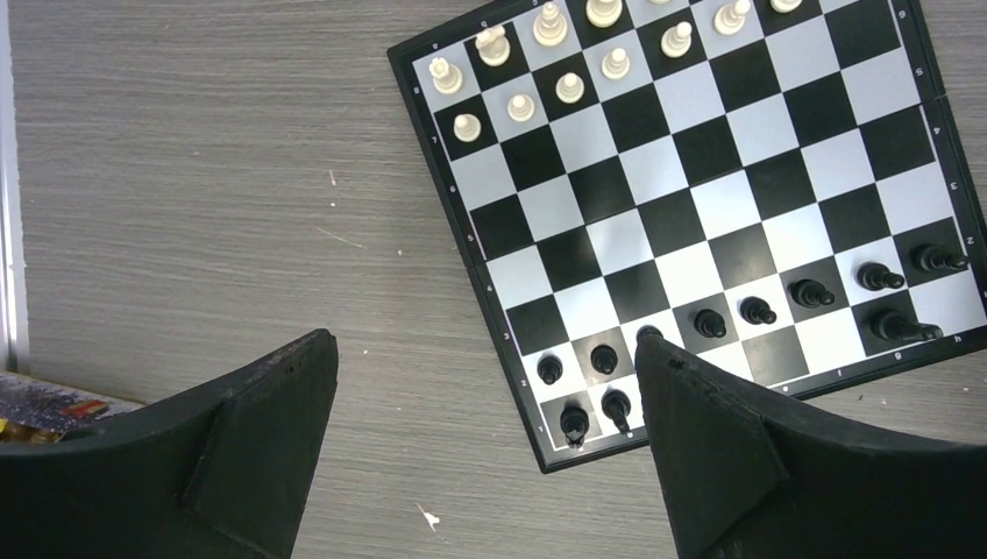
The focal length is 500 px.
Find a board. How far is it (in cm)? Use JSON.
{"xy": [748, 169], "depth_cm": 28.4}
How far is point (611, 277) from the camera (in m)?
0.301
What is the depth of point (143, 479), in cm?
6.6
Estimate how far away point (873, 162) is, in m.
0.275
